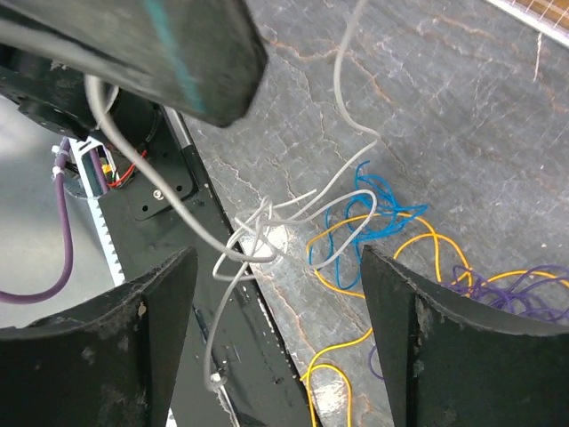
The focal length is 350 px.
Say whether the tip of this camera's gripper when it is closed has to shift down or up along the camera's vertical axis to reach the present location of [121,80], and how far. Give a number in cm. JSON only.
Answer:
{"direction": "up", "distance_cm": 3.8}

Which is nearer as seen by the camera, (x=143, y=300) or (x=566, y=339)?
(x=566, y=339)

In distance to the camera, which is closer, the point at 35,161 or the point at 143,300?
the point at 143,300

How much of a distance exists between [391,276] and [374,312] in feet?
0.085

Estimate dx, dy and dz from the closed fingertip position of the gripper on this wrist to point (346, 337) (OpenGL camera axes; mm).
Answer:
(54, -83, -134)

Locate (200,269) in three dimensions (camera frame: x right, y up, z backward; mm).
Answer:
(-76, -51, -322)

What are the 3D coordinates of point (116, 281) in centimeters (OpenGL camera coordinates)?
(-16.4, -6.6, -33.8)

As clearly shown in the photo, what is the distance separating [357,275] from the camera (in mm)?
291

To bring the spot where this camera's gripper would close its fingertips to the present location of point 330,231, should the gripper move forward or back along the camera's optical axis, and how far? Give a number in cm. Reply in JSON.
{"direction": "forward", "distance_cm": 15.4}

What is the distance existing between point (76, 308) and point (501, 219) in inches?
11.58

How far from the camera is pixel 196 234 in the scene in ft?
1.078

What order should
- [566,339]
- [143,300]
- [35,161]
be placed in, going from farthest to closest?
1. [35,161]
2. [143,300]
3. [566,339]

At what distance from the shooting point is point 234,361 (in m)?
0.299

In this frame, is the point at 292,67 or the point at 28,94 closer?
the point at 28,94

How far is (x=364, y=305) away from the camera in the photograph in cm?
28.5

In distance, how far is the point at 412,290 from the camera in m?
0.097

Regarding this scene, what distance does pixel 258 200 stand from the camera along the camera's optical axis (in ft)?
1.064

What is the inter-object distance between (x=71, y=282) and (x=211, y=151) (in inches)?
7.67

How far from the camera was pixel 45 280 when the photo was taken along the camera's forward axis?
1.172 feet

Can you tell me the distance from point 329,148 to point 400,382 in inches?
9.48

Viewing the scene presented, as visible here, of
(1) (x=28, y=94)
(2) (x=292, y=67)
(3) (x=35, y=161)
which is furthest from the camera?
(3) (x=35, y=161)

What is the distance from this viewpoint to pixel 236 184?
33.2 cm

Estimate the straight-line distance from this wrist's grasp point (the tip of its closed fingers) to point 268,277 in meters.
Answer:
0.164

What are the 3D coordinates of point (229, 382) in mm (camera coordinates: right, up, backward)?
(-46, -144, -296)

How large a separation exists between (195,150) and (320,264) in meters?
0.169

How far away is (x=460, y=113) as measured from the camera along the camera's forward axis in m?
0.297

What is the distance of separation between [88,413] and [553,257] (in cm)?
31.1
